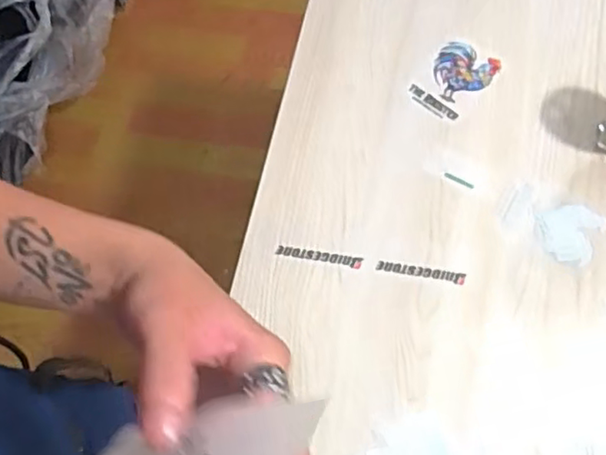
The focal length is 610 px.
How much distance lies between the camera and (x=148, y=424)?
24.9 cm

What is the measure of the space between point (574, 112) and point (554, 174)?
8.4cm

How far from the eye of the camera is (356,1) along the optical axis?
2.559 ft

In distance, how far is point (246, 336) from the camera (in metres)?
0.300

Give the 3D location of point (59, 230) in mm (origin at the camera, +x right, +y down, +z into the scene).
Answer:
(-132, 1, 337)

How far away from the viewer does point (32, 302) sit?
0.350 metres

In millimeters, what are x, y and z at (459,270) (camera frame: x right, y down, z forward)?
(170, 46, 659)

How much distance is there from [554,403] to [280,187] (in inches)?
14.59

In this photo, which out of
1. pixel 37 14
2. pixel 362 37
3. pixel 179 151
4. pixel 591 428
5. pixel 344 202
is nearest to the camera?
pixel 591 428

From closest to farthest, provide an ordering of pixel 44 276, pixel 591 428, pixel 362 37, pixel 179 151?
pixel 44 276, pixel 591 428, pixel 362 37, pixel 179 151

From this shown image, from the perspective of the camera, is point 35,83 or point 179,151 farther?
point 179,151

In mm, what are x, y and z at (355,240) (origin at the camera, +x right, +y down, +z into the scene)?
(58, 15, 679)

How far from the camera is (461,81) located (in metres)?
0.736

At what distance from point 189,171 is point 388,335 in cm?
96.9

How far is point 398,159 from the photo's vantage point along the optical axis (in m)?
0.707

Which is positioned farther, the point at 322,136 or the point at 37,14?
the point at 37,14

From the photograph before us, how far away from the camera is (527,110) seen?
0.713 metres

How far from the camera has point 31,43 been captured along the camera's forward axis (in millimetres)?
1344

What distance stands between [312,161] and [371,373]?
24.8 cm

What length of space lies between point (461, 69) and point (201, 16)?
4.019 feet

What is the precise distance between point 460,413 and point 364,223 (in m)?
0.225

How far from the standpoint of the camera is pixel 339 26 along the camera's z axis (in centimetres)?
77.0

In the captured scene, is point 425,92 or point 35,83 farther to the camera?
point 35,83
